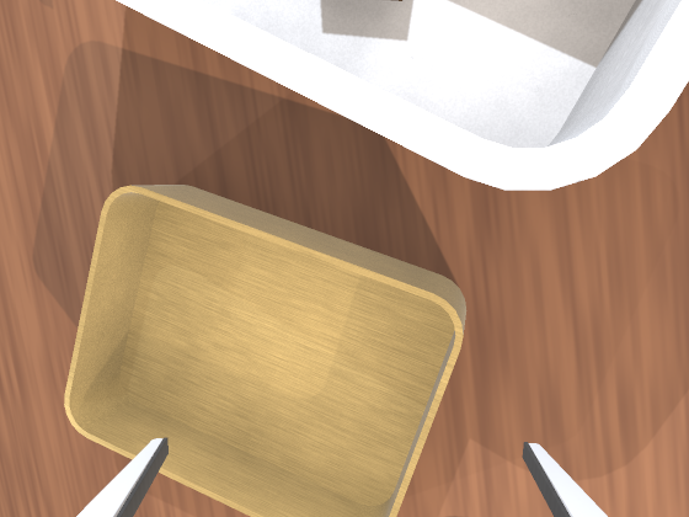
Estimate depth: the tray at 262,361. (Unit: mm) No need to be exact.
212
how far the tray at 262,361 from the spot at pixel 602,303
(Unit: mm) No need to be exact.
127
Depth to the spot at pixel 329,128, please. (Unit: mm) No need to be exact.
195
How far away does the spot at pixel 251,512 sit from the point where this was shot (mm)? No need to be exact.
189
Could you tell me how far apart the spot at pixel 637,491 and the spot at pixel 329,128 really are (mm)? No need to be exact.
169
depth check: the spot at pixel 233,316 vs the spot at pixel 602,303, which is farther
spot at pixel 233,316
